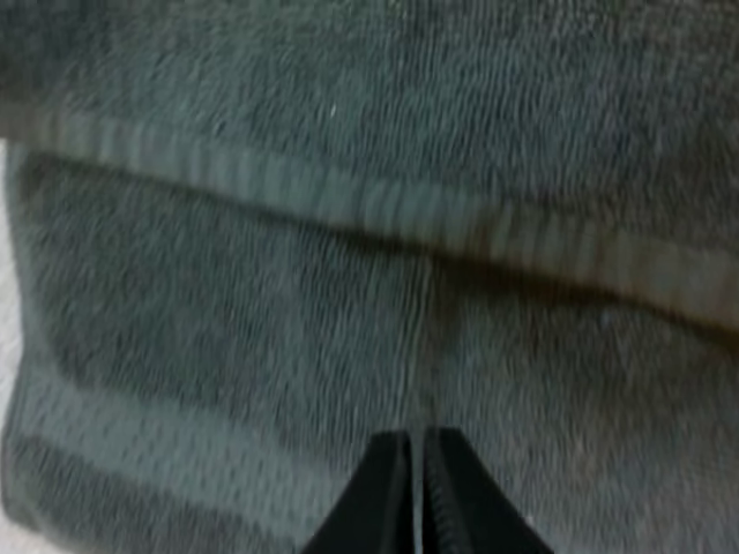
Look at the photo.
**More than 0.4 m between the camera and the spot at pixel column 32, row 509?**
no

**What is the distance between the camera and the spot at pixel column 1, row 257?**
0.238 m

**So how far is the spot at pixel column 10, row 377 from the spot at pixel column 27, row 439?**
0.025 m

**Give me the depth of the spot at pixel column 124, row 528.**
0.253 m

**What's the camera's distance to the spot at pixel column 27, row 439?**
0.259 m

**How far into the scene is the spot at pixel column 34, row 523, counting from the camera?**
0.273 m

